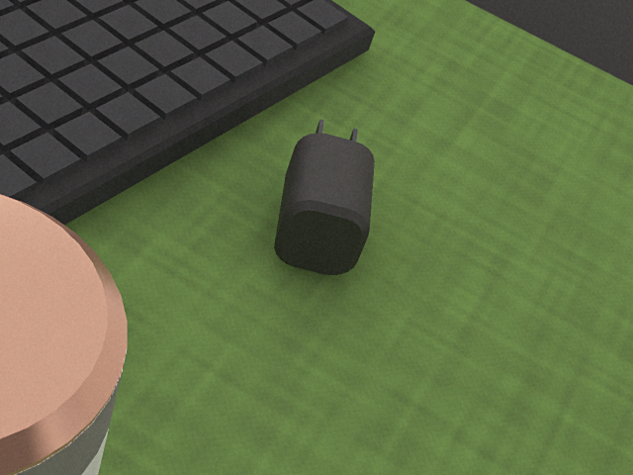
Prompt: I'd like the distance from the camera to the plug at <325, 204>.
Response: 37.0 cm

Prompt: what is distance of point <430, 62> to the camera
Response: 50.1 cm

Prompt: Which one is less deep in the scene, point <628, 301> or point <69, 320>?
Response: point <69, 320>

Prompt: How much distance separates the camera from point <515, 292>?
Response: 41.2 cm

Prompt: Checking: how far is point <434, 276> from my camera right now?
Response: 40.6 cm

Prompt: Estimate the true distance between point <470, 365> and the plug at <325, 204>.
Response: 7.3 cm

